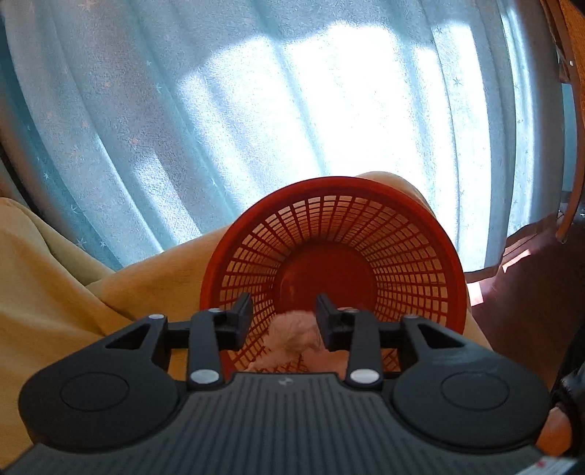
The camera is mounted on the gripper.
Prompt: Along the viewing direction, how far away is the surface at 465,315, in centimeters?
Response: The surface at 465,315 sits about 17 centimeters away.

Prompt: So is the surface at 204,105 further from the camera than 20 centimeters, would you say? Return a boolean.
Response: true

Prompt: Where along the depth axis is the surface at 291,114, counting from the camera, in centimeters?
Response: It's 44 centimeters away.

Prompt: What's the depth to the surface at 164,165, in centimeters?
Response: 38 centimeters from the camera.

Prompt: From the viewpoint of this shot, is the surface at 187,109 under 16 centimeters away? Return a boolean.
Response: false

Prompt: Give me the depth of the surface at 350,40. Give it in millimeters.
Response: I'd estimate 363 millimeters.

